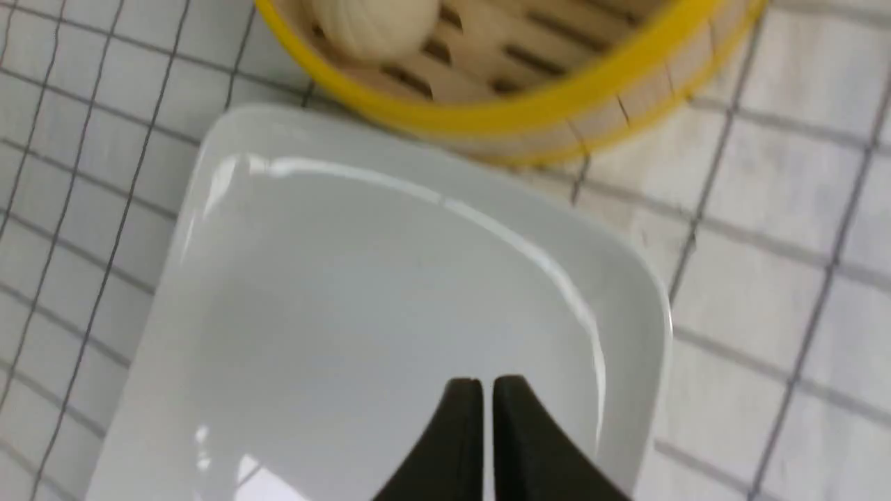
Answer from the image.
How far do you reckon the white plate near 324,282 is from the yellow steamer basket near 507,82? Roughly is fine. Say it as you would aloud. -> five inches
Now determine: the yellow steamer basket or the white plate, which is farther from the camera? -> the white plate
